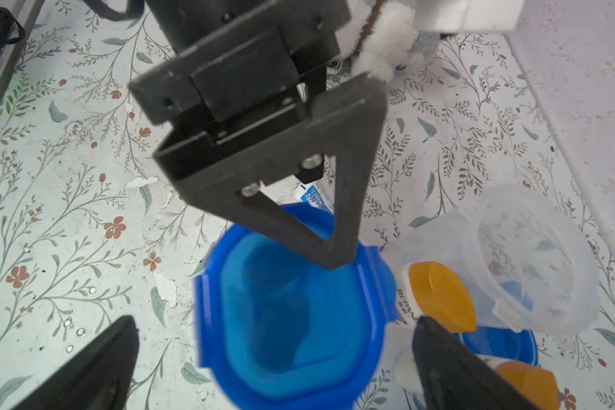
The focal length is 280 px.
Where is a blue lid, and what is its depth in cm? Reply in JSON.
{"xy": [291, 346], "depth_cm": 12.7}
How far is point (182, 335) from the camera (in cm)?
24.0
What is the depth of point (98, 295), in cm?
24.1
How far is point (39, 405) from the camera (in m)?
0.060
